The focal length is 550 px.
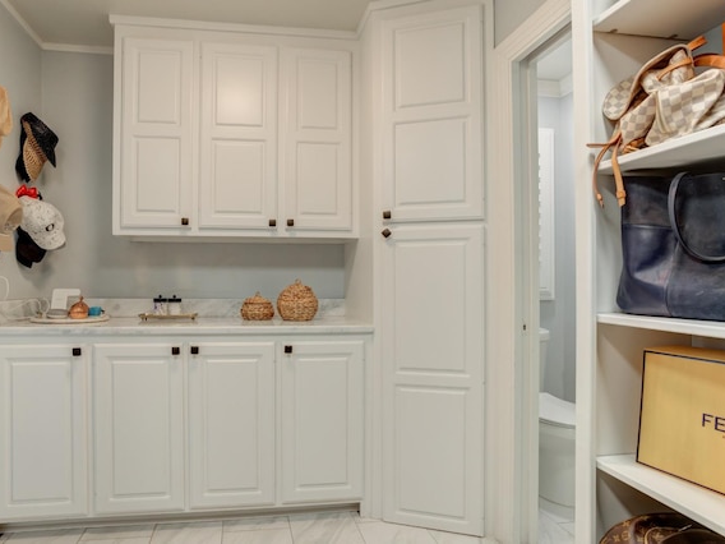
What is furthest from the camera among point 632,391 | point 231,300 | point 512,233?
point 231,300

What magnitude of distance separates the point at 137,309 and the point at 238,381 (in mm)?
917

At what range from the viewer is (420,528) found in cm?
251

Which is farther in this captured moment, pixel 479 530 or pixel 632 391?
pixel 479 530

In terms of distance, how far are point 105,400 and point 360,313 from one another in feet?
4.18

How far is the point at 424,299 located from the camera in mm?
2503

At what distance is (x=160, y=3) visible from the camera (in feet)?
8.73

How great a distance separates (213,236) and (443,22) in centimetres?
156

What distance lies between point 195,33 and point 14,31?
887mm

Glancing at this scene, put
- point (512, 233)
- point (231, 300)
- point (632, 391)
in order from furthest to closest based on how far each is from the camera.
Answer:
point (231, 300) → point (512, 233) → point (632, 391)

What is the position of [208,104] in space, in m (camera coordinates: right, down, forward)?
(-0.80, -0.87, 2.84)

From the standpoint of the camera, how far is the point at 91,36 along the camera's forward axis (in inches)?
118

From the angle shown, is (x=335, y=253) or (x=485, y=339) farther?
(x=335, y=253)

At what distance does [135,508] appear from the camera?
253 centimetres

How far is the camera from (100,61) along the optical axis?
3.14 meters

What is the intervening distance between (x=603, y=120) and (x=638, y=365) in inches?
22.6

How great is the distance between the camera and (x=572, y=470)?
2583mm

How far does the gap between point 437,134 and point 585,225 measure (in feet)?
4.45

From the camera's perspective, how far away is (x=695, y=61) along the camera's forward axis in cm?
108

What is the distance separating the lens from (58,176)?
308 cm

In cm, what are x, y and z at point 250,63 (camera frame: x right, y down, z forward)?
(-59, -110, 288)

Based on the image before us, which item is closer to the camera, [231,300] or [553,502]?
[553,502]

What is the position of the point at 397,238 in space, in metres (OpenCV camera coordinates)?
(0.16, -0.16, 2.55)
